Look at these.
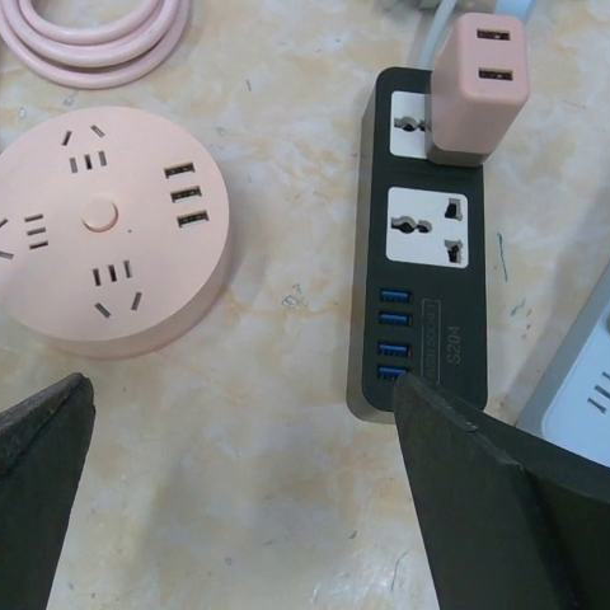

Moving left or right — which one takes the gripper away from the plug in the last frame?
left

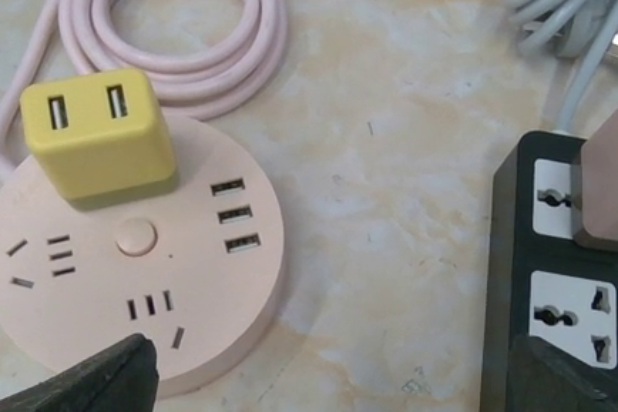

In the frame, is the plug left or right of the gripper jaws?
left

